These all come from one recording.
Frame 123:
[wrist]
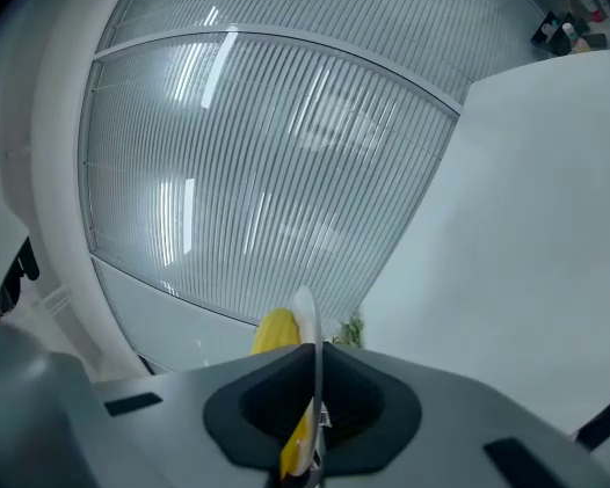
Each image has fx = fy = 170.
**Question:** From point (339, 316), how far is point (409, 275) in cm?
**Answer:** Around 38.8 centimetres.

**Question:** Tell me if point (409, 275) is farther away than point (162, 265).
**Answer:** Nope.

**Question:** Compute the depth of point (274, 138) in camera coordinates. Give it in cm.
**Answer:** Around 47.7 centimetres.

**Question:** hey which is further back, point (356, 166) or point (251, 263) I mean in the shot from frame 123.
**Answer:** Point (251, 263).

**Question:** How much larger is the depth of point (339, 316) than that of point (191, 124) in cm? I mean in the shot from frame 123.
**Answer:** Around 25.1 centimetres.

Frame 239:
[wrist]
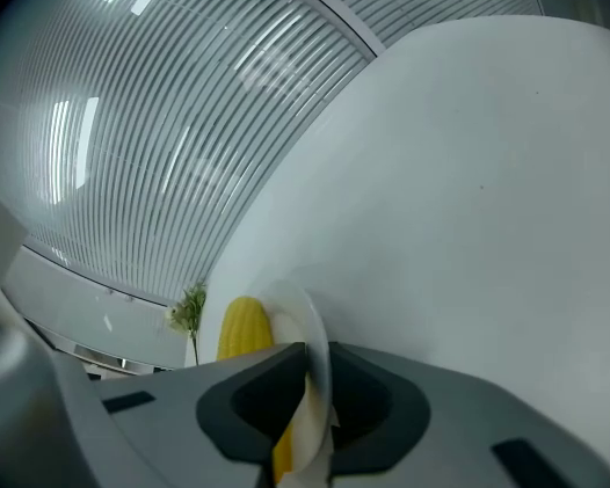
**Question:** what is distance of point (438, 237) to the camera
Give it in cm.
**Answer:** Around 7.2 centimetres.

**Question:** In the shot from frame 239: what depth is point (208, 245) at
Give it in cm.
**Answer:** Around 51.0 centimetres.

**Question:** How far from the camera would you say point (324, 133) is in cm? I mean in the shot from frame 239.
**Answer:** Around 25.0 centimetres.

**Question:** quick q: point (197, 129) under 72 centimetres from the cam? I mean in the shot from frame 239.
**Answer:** Yep.

